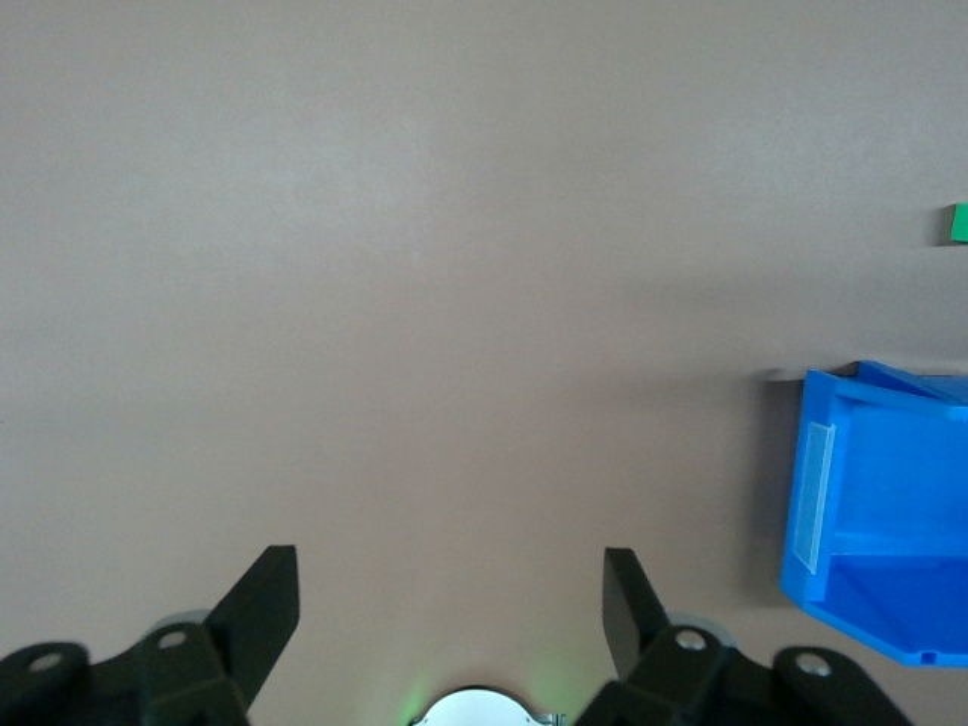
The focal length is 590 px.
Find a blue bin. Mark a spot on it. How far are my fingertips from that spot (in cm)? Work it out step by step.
Where the fingertips would meet: pixel (451, 590), depth: about 16.4 cm
Blue bin: pixel (874, 555), depth: about 62.3 cm
Ahead = object depth - fingertip depth = 62.3 - 16.4 = 45.9 cm
Right of the fingertips: about 42.5 cm
Down from the fingertips: about 13.8 cm
Distance = sqrt(ahead^2 + right^2 + down^2) = sqrt(45.9^2 + 42.5^2 + 13.8^2) = 64.1 cm
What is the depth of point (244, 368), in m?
0.60
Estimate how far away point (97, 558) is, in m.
0.66
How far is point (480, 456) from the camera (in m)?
0.61
